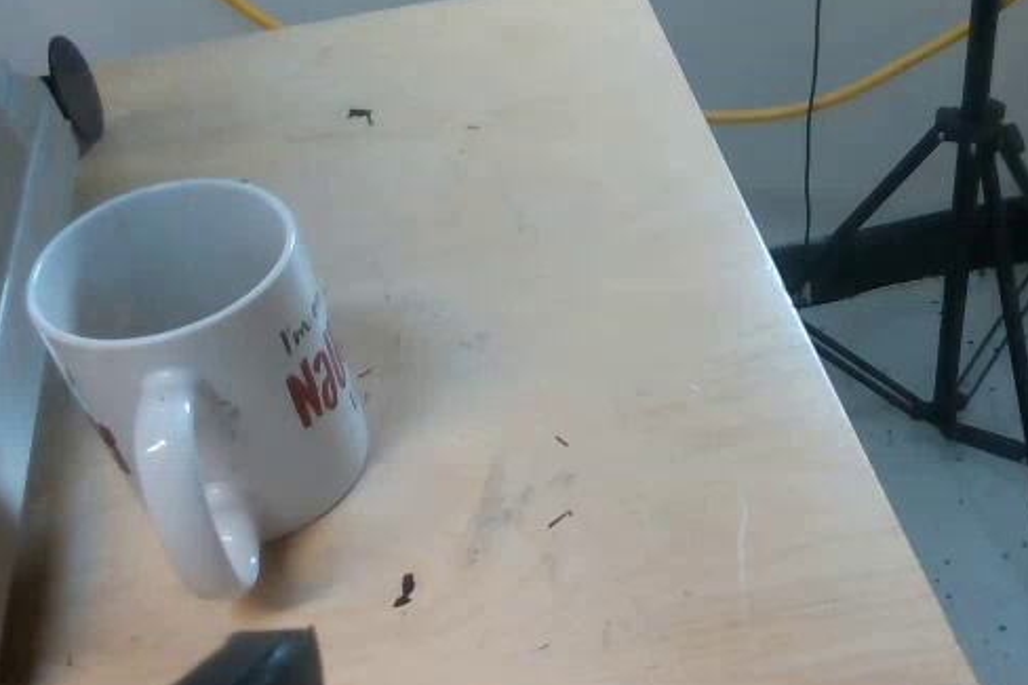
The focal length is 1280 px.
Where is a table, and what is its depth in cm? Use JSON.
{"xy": [628, 506], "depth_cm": 44.1}
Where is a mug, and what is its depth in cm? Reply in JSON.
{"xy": [196, 369], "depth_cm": 38.2}
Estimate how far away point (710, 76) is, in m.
1.309
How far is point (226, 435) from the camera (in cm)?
39.6
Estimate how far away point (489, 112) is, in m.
0.628
